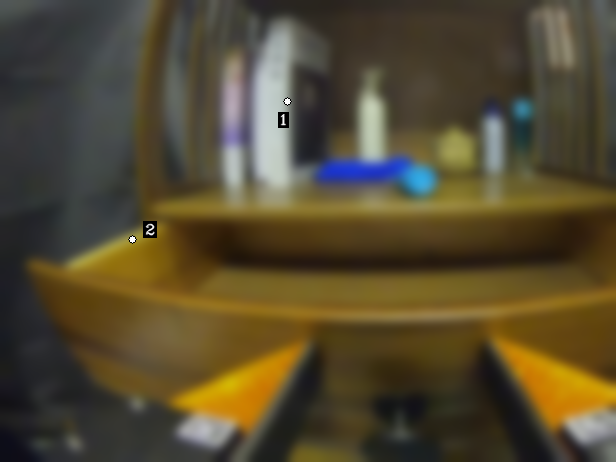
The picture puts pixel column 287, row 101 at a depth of 43.0 cm.
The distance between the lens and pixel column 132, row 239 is 30.3 cm.
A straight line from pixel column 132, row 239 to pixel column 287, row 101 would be 27.7 cm long.
